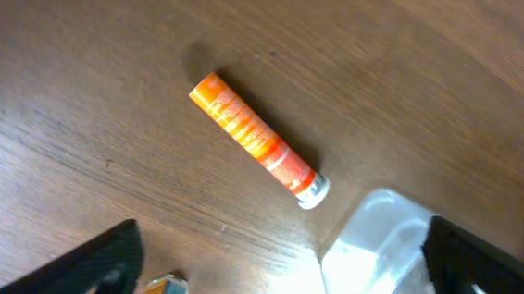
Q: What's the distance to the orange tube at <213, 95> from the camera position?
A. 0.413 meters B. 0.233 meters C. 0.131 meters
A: B.
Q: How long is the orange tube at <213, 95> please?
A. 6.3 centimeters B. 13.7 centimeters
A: B.
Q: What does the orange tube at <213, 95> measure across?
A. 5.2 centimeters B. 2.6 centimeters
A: B.
